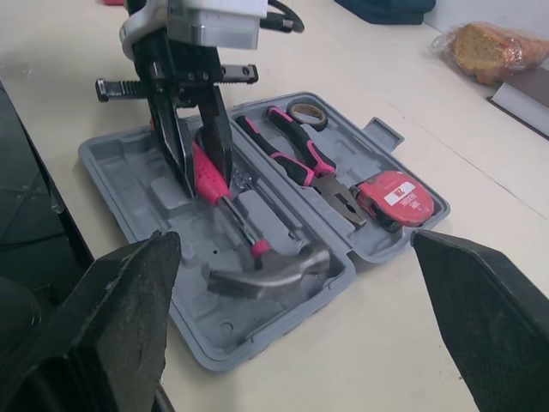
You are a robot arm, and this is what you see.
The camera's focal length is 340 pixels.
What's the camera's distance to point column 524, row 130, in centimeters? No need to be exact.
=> 50 centimeters.
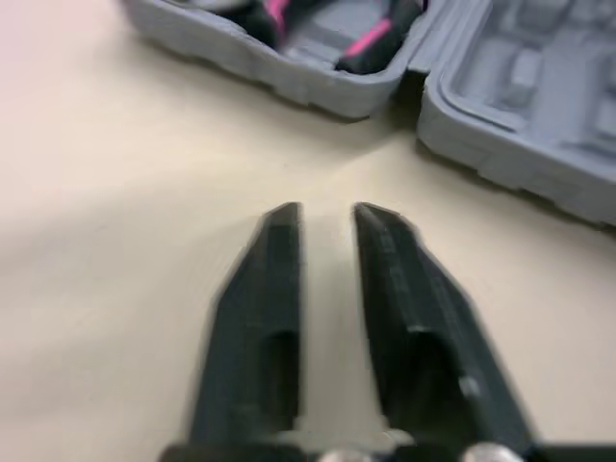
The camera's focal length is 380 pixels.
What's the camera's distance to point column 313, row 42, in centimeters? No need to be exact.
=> 15 centimeters.
